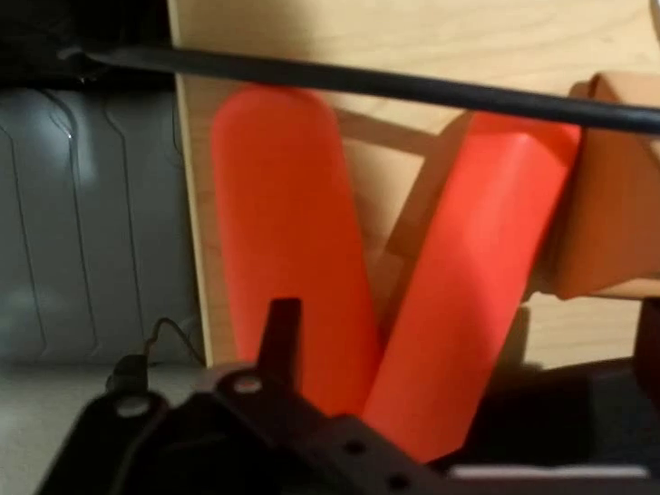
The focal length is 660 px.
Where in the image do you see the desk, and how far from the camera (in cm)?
(455, 8), 17.8 cm

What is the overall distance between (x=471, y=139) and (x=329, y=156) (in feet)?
0.123

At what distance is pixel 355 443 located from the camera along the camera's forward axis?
9.3 cm

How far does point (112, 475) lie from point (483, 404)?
15.4 cm

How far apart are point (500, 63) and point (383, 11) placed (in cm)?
3.6

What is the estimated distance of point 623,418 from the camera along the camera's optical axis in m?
0.210

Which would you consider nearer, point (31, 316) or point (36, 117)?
point (36, 117)

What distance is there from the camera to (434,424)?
7.00 inches

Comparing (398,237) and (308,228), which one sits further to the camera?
(398,237)

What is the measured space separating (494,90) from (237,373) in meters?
0.091

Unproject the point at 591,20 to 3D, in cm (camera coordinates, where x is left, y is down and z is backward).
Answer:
(-7.2, -6.2, -18.1)

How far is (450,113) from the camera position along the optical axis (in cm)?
18.9

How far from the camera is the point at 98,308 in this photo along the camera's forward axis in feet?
2.641

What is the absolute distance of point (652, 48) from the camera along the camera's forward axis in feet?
0.606

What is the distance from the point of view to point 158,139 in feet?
2.444

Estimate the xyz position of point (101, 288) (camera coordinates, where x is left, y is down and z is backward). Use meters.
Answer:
(0.270, 0.049, -0.796)

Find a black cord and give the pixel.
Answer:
(437,91)

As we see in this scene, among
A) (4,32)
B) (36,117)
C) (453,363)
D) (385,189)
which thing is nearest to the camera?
(453,363)

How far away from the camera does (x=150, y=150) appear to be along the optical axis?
0.747 m
